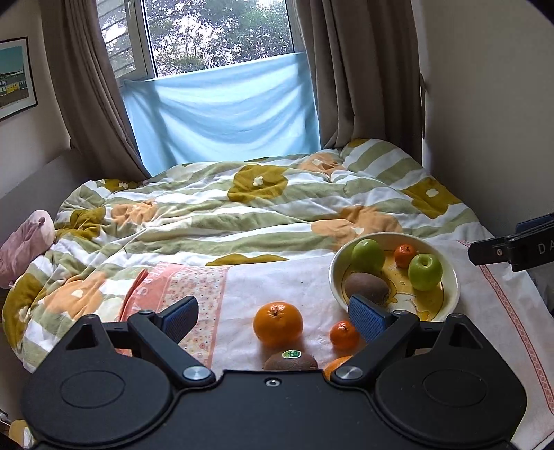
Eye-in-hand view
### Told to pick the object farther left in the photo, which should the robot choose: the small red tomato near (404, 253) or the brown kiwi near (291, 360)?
the brown kiwi

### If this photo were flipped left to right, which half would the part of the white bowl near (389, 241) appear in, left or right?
left

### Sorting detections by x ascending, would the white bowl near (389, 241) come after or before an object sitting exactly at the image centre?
after

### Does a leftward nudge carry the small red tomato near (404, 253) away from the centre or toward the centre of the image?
toward the centre

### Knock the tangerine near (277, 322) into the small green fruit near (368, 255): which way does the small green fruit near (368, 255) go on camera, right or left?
right

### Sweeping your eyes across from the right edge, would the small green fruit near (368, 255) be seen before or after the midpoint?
before

